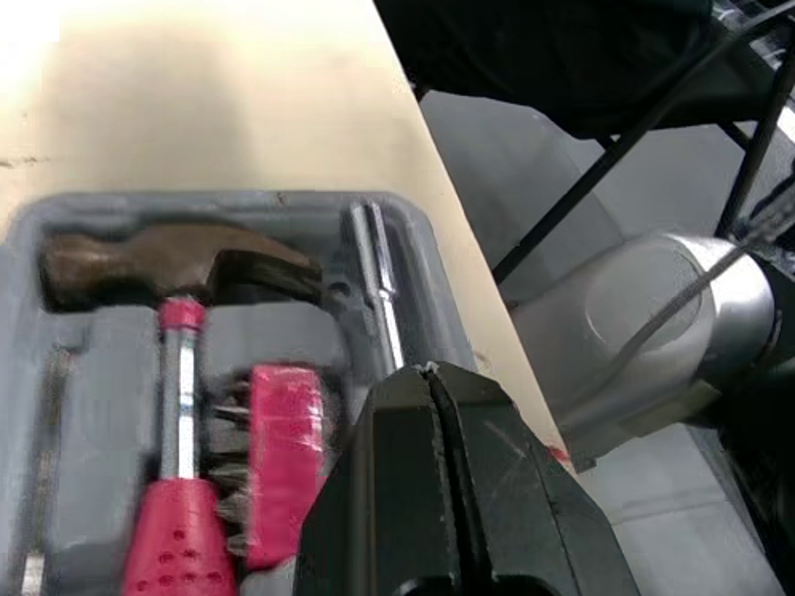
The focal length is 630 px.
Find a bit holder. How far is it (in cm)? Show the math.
Location: (279, 467)
Opposite edges: (282, 563), (292, 366)
Apparent span = √((292 − 282)² + (563 − 366)²) = 197 px
True span ≈ 4.4 cm
Distance = focal length × true span / apparent span = 630 × 4.4 / 197 = 14.1 cm
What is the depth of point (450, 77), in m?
0.791
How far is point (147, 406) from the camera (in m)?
0.140
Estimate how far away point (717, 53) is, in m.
0.732
